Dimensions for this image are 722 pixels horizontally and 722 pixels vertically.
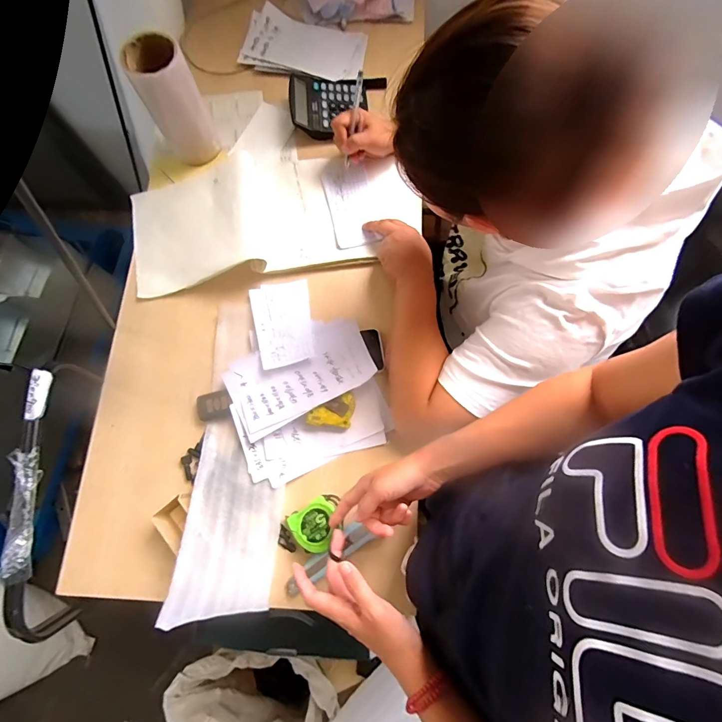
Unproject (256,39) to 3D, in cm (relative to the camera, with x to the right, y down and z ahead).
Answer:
(-21.1, -64.8, 75.1)

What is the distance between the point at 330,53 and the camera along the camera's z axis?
2.473 feet

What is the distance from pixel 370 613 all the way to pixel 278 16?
1.026 metres

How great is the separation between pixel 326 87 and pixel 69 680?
1.661 m

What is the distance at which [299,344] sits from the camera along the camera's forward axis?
0.577 m

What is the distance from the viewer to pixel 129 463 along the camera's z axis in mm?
569

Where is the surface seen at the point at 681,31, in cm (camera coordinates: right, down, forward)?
(80.9, -83.3, 94.2)

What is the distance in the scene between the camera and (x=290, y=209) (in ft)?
2.110

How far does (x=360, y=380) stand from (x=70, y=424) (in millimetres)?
1242

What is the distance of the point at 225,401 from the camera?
0.564m

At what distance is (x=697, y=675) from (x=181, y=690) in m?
1.012

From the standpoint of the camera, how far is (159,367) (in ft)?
1.998

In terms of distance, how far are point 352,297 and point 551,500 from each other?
1.515 feet

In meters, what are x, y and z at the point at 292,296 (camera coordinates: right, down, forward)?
(-0.113, -0.105, 0.612)

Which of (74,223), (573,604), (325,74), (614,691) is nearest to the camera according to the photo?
(614,691)

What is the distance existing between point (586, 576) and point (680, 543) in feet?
0.150

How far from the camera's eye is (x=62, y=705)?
3.460ft

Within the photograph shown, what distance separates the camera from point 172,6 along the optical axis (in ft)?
2.327

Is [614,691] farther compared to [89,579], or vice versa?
[89,579]

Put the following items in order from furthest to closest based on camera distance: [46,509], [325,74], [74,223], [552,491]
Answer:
[74,223] > [46,509] > [325,74] > [552,491]

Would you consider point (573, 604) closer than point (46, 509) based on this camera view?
Yes

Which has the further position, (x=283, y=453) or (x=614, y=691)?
(x=283, y=453)

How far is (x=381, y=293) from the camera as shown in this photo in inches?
24.58
